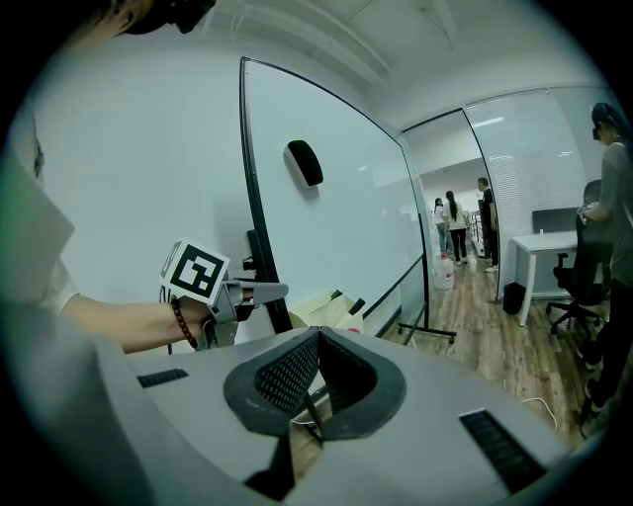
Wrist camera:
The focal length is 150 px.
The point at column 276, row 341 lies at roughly 87 millimetres from the camera.
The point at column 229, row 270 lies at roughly 239 millimetres from the camera.
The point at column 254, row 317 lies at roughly 259 millimetres from the camera.
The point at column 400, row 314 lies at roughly 1620 millimetres from the camera.
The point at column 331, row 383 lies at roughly 81 millimetres from the camera.
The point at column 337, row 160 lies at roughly 427 millimetres from the camera.
